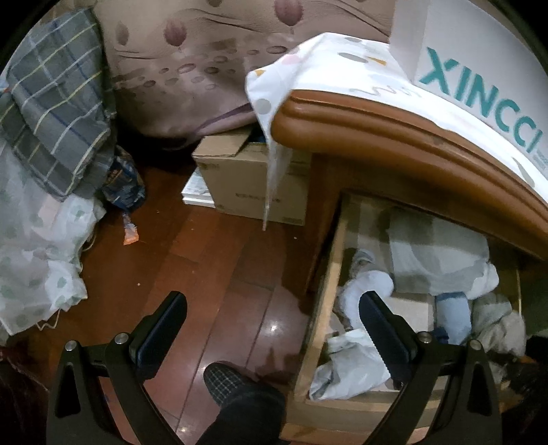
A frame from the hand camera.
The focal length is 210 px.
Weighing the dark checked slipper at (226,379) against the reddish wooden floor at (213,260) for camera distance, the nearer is the dark checked slipper.
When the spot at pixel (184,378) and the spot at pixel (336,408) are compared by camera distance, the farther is the spot at pixel (184,378).
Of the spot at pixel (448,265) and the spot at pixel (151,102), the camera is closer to the spot at pixel (448,265).
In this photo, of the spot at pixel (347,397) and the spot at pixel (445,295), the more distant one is the spot at pixel (445,295).
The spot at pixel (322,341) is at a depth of 6.9 inches.
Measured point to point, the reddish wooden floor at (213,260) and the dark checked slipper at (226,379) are 13.0 inches apart.
